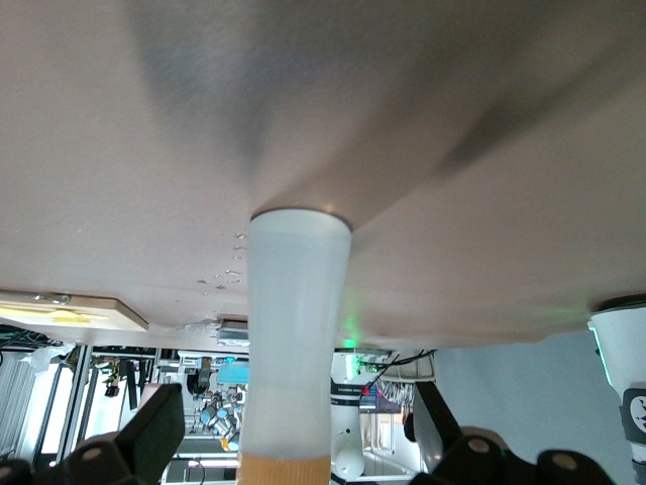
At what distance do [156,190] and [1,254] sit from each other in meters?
0.258

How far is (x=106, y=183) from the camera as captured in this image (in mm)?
218

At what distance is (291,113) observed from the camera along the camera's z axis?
15.4cm

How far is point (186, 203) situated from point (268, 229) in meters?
0.053

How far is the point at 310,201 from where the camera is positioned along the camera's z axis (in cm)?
23.1

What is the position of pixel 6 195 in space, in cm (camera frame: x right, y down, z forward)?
(-19.8, -3.0, 24.0)

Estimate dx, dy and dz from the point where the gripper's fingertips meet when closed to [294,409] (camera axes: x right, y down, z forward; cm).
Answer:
(-0.6, 3.1, 5.0)

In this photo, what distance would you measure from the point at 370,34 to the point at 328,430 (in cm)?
20.5

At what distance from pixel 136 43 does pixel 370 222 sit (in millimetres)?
170

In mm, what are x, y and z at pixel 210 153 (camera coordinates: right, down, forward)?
(-54, -43, 185)

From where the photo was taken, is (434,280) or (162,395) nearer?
(162,395)

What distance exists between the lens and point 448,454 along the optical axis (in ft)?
0.338

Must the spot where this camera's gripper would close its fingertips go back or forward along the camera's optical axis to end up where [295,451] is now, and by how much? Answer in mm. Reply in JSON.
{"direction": "forward", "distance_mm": 43}

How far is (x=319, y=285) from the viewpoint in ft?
0.774

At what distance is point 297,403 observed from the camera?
0.704ft

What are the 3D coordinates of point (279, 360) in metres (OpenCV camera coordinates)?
(-0.027, 0.067, 0.224)

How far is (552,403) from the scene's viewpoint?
146.1cm

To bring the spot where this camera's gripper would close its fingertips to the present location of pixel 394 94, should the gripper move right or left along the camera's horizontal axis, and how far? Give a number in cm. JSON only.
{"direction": "right", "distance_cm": 3.6}

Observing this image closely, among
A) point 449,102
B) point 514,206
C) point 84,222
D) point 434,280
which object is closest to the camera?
point 449,102

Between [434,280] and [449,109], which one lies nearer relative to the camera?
[449,109]

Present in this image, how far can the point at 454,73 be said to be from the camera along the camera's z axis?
0.130 metres

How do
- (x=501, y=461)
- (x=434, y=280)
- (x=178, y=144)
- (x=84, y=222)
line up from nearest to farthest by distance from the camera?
(x=501, y=461) → (x=178, y=144) → (x=84, y=222) → (x=434, y=280)

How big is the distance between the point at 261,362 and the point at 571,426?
1574 mm

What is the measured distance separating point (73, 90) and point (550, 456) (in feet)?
0.636

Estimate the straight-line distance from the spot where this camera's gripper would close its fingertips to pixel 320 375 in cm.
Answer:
6.5

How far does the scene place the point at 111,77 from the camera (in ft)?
0.452

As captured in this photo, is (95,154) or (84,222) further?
(84,222)
